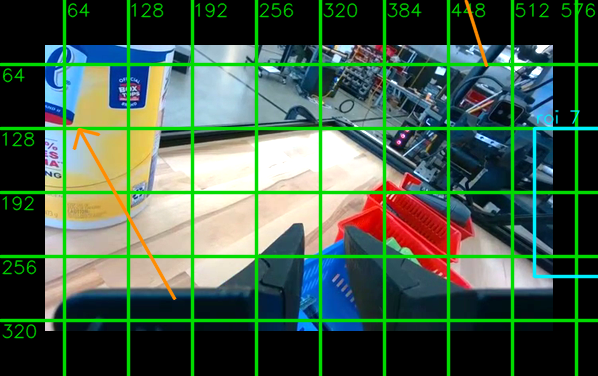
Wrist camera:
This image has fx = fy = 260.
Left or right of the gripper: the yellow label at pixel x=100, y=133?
Left
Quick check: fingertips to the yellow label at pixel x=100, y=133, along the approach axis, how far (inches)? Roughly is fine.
3 inches
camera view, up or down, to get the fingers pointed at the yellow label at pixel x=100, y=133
Up
